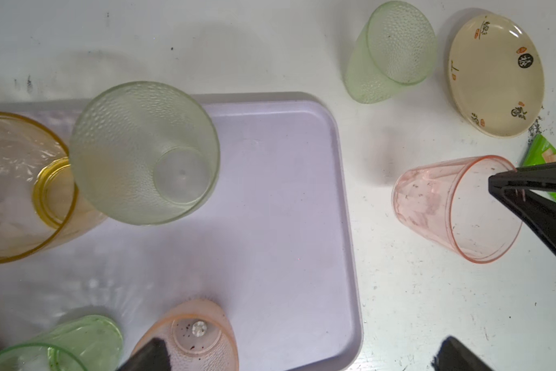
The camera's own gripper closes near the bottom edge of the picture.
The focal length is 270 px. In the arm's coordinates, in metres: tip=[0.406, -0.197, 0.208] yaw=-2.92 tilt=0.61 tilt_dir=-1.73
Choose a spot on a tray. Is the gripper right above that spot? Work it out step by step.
Tray: at (258, 253)
Going straight down, the gripper lands at: (251, 265)
Error right in the picture ≈ 0.008 m
Error up in the picture ≈ 0.011 m
Picture right, in the arm's axes = (cos(yaw), sin(yaw)) = (cos(-2.92), sin(-2.92)) = (-0.976, -0.220)
Picture up, in the arm's axes = (-sin(yaw), cos(yaw)) = (0.220, -0.976)
Move = error right × picture right + error up × picture up = 0.008 × (-0.976, -0.220) + 0.011 × (0.220, -0.976) = (-0.005, -0.012) m
Target = tip + move = (0.406, -0.197) + (-0.005, -0.012) = (0.401, -0.209) m
Length of the move = √((-0.005)² + (-0.012)²) = 0.013 m
Lined up (within 0.02 m)? 0.013 < 0.02, so yes
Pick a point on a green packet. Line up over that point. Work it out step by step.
Green packet: at (542, 153)
Going straight down, the gripper lands at: (251, 265)
Error right in the picture ≈ 0.379 m
Error up in the picture ≈ 0.123 m
Picture right, in the arm's axes = (cos(yaw), sin(yaw)) = (cos(-2.92), sin(-2.92)) = (-0.976, -0.220)
Picture up, in the arm's axes = (-sin(yaw), cos(yaw)) = (0.220, -0.976)
Move = error right × picture right + error up × picture up = 0.379 × (-0.976, -0.220) + 0.123 × (0.220, -0.976) = (-0.343, -0.203) m
Target = tip + move = (0.406, -0.197) + (-0.343, -0.203) = (0.063, -0.400) m
Length of the move = √((-0.343)² + (-0.203)²) = 0.399 m
Already lined up (within 0.02 m)? 0.399 ≥ 0.02, so no
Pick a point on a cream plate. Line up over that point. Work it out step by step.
Cream plate: at (496, 74)
Going straight down, the gripper lands at: (251, 265)
Error right in the picture ≈ 0.323 m
Error up in the picture ≈ 0.223 m
Picture right, in the arm's axes = (cos(yaw), sin(yaw)) = (cos(-2.92), sin(-2.92)) = (-0.976, -0.220)
Picture up, in the arm's axes = (-sin(yaw), cos(yaw)) = (0.220, -0.976)
Move = error right × picture right + error up × picture up = 0.323 × (-0.976, -0.220) + 0.223 × (0.220, -0.976) = (-0.266, -0.289) m
Target = tip + move = (0.406, -0.197) + (-0.266, -0.289) = (0.140, -0.486) m
Length of the move = √((-0.266)² + (-0.289)²) = 0.393 m
Already lined up (within 0.02 m)? 0.393 ≥ 0.02, so no
